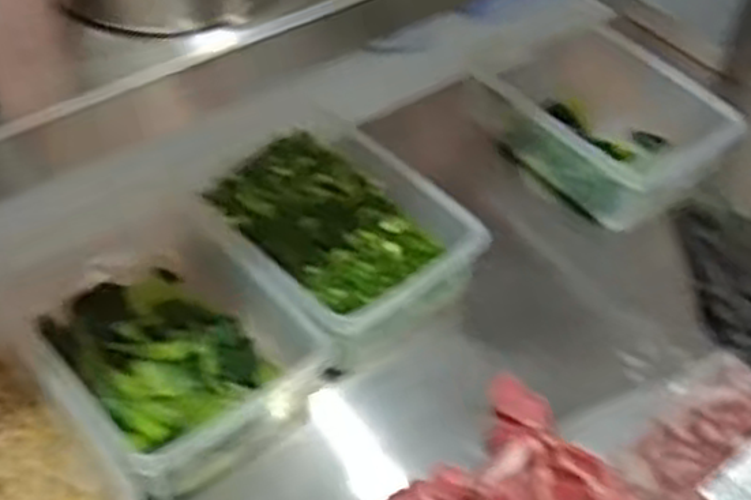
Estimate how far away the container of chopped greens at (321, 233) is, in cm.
78.6
